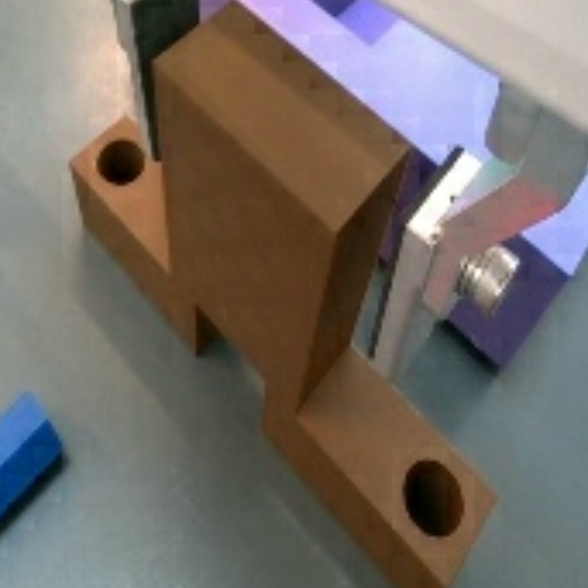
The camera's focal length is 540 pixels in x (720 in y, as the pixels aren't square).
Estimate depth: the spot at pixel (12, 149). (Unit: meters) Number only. 0.246
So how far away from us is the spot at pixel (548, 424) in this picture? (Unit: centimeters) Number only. 22.0
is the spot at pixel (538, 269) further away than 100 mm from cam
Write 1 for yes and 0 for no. 1
